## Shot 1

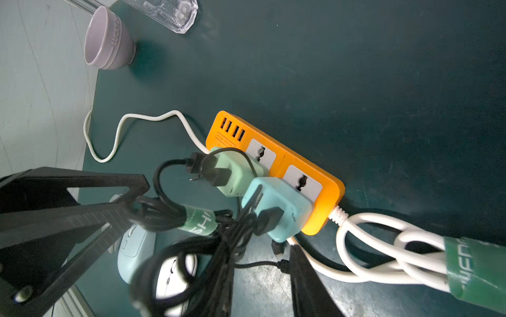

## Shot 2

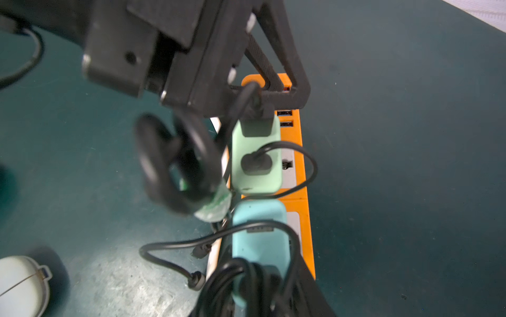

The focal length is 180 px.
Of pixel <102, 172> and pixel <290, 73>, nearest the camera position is pixel <290, 73>.
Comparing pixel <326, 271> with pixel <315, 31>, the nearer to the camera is pixel <326, 271>.
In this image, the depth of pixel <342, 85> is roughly 0.202 metres.
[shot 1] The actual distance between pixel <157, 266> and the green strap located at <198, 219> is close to 0.054 metres.
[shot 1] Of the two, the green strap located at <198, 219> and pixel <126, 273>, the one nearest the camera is the green strap located at <198, 219>.
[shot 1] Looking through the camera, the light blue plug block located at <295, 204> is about 0.132 metres away.
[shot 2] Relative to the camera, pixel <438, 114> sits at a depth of 0.192 metres.
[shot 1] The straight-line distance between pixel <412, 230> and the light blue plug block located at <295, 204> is 0.090 metres.
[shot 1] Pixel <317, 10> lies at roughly 0.204 metres from the camera.
